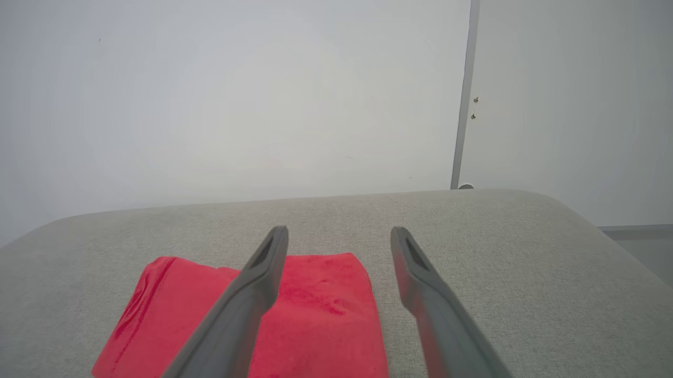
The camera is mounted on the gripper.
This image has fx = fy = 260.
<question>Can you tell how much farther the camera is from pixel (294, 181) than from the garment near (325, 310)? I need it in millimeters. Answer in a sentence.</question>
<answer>That's about 479 millimetres.</answer>
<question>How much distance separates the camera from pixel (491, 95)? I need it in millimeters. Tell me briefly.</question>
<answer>589 millimetres.</answer>
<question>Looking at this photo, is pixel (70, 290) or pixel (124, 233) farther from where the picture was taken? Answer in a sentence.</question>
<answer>It would be pixel (124, 233).</answer>
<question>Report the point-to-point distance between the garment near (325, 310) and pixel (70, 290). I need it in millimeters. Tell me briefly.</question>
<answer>Somewhere around 370 millimetres.</answer>
